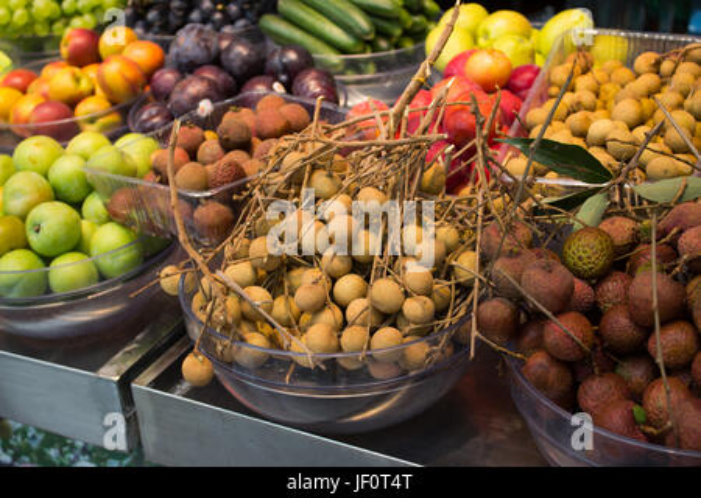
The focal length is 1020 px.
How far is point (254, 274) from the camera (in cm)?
72.2
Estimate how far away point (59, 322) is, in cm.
84.7
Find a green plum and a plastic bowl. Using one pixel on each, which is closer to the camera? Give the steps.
Green plum: pixel (53, 227), depth: about 86.4 cm
Plastic bowl: pixel (332, 380), depth: about 69.3 cm
Depths: 69.3 < 86.4
Answer: plastic bowl
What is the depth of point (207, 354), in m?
0.72
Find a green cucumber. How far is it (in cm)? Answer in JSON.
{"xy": [298, 38], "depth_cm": 128.0}
